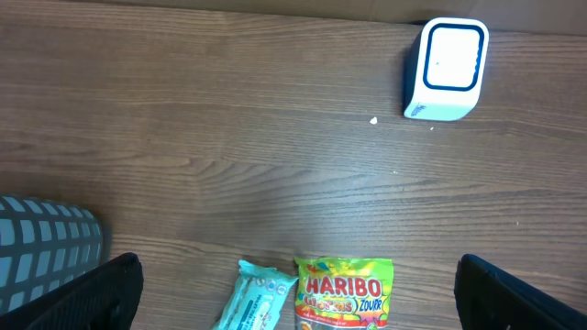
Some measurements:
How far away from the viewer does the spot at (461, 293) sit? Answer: I'd say 8.5 centimeters.
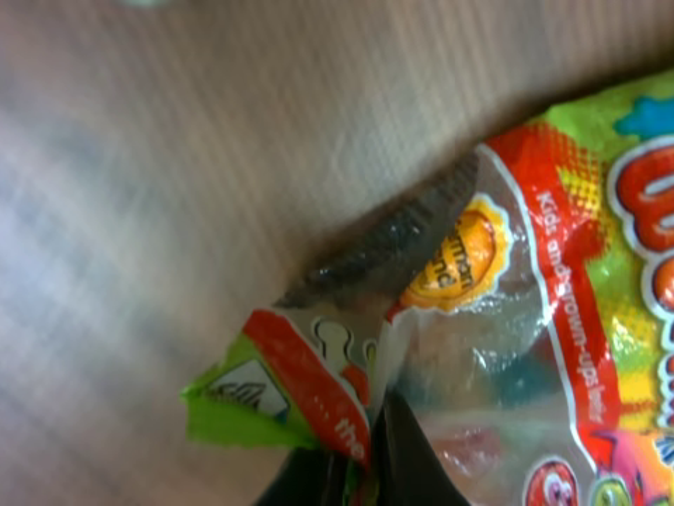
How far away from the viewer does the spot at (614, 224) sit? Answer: I'd say 9.1 centimeters.
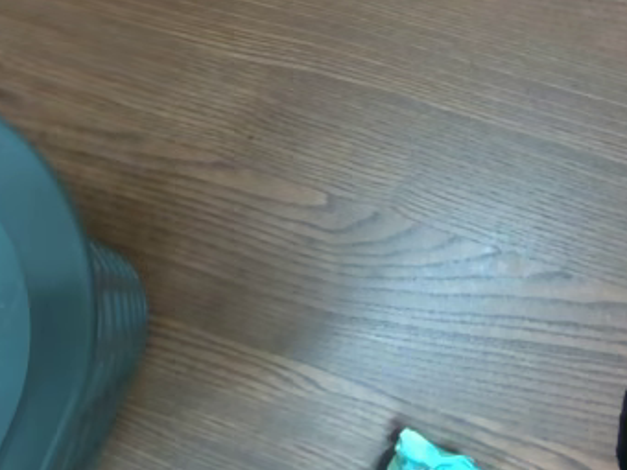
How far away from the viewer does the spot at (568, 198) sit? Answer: I'd say 45.1 centimeters.
